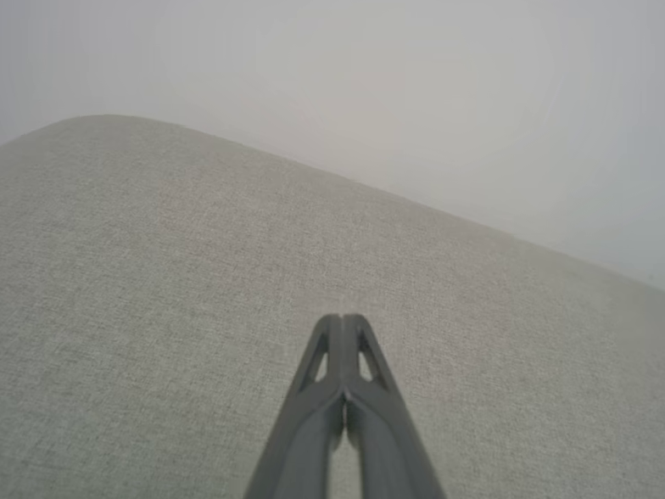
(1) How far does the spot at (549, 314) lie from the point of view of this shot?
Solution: The spot at (549, 314) is at a depth of 34.3 centimetres.
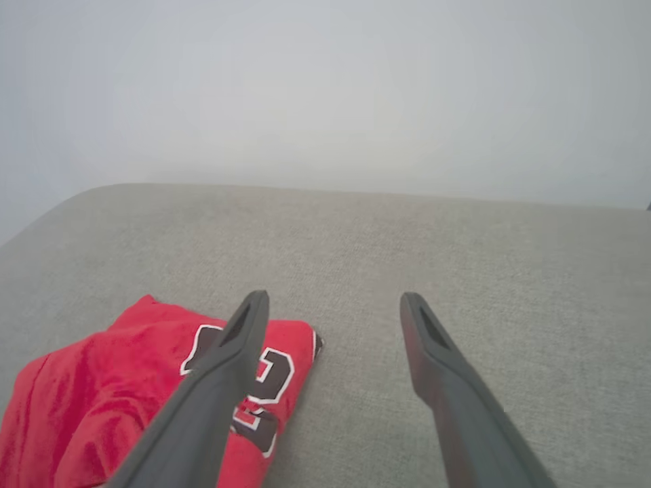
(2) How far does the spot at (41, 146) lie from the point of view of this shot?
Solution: The spot at (41, 146) is at a depth of 88.0 centimetres.
